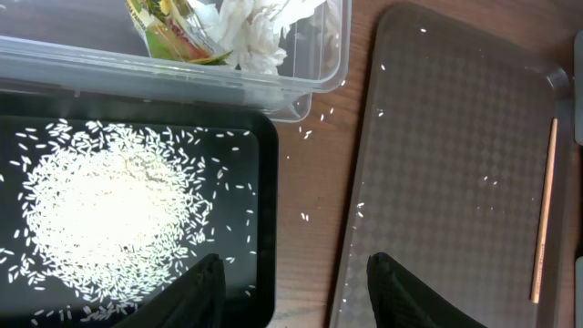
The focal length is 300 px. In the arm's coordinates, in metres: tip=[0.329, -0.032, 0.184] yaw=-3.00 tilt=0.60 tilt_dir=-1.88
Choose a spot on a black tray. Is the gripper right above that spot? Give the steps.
Black tray: at (27, 110)
Spot straight below the gripper: (234, 215)
Error right in the picture ≈ -0.164 m
Error up in the picture ≈ 0.086 m
Picture right, in the arm's axes = (cos(yaw), sin(yaw)) = (cos(-3.00), sin(-3.00)) = (-0.990, -0.141)
Picture up, in the arm's axes = (-sin(yaw), cos(yaw)) = (0.141, -0.990)
Move = error right × picture right + error up × picture up = -0.164 × (-0.990, -0.141) + 0.086 × (0.141, -0.990) = (0.174, -0.062) m
Target = tip + move = (0.329, -0.032) + (0.174, -0.062) = (0.503, -0.094) m
Distance to move = √(0.174² + (-0.062)²) = 0.185 m
Lined up (within 0.02 m)? 0.185 ≥ 0.02, so no
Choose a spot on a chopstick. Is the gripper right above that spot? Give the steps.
Chopstick: at (543, 221)
Spot straight below the gripper: (234, 215)
Error right in the picture ≈ 0.392 m
Error up in the picture ≈ -0.014 m
Picture right, in the arm's axes = (cos(yaw), sin(yaw)) = (cos(-3.00), sin(-3.00)) = (-0.990, -0.141)
Picture up, in the arm's axes = (-sin(yaw), cos(yaw)) = (0.141, -0.990)
Move = error right × picture right + error up × picture up = 0.392 × (-0.990, -0.141) + (-0.014) × (0.141, -0.990) = (-0.390, -0.041) m
Target = tip + move = (0.329, -0.032) + (-0.390, -0.041) = (-0.061, -0.073) m
Distance to move = √((-0.390)² + (-0.041)²) = 0.392 m
Lined up (within 0.02 m)? 0.392 ≥ 0.02, so no
